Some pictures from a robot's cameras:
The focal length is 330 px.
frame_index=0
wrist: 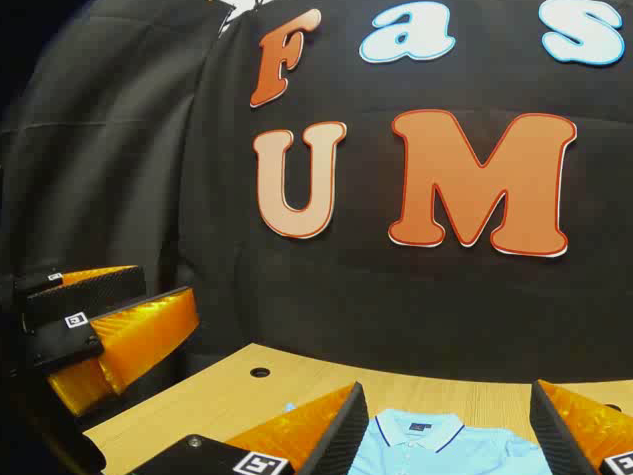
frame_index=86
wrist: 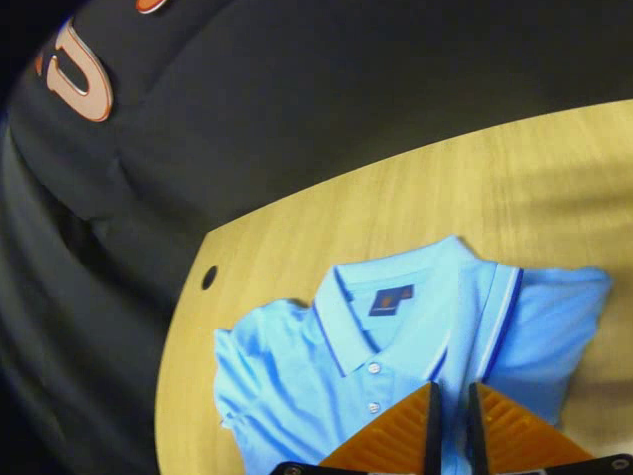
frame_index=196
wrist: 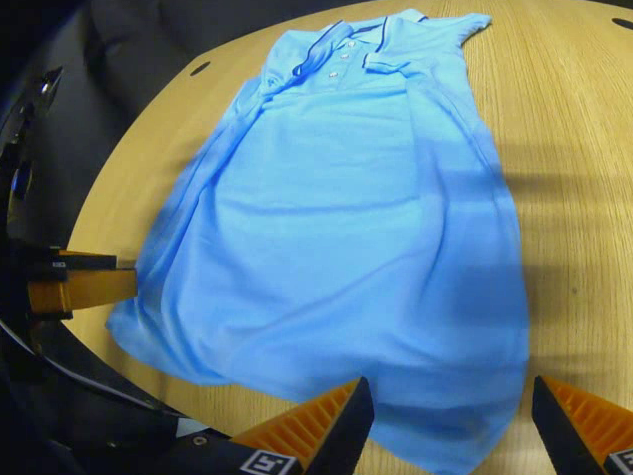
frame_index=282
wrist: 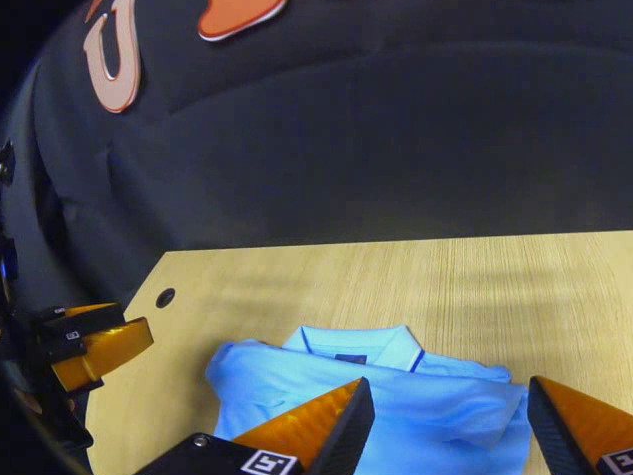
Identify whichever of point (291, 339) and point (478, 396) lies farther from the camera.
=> point (291, 339)
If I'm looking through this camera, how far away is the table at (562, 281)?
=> roughly 0.287 metres
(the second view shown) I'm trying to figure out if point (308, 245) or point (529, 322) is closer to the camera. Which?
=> point (529, 322)
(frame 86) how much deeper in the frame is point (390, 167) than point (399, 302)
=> roughly 0.140 metres
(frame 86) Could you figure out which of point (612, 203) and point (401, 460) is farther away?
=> point (612, 203)
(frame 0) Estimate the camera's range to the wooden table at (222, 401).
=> roughly 0.617 metres
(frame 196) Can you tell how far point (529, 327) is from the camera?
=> roughly 0.133 metres
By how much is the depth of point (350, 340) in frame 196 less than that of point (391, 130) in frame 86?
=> 0.183 metres
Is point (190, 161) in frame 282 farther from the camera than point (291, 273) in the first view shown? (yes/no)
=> no
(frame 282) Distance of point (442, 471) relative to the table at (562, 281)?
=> roughly 0.280 metres
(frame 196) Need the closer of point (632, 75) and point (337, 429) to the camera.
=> point (337, 429)
